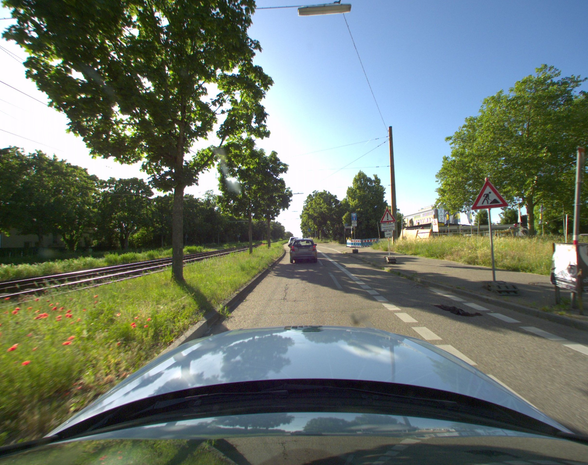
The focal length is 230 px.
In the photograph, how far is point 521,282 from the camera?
6.62m

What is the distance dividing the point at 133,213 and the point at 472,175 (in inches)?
1744

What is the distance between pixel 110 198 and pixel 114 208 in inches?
100

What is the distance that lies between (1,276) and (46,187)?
75.2ft

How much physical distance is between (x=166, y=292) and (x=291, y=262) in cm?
859

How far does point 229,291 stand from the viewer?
5.79 m

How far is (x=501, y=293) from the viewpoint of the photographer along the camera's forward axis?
5525 mm

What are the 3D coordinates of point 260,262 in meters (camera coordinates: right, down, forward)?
(-1.61, 1.45, 11.40)

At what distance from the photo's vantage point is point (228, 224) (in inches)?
2990

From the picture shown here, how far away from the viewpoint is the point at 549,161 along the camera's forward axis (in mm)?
20576

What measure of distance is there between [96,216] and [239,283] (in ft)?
112

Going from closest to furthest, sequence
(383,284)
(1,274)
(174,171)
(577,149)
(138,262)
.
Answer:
1. (577,149)
2. (174,171)
3. (383,284)
4. (1,274)
5. (138,262)

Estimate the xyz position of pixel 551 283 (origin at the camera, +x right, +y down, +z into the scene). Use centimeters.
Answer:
(527, 103, 466)

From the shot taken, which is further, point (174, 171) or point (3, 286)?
point (3, 286)

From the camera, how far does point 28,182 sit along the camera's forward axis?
80.3 feet

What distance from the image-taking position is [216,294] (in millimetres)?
5412

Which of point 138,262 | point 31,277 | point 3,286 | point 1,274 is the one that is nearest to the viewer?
point 3,286

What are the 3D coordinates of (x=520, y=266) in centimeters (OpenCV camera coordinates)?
(810, 120, 817)

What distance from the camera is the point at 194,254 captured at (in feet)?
82.3

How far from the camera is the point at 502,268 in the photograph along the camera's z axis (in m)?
8.68

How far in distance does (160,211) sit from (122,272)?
36.4 meters

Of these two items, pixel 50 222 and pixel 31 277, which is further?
pixel 50 222

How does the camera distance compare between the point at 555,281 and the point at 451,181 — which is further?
the point at 451,181
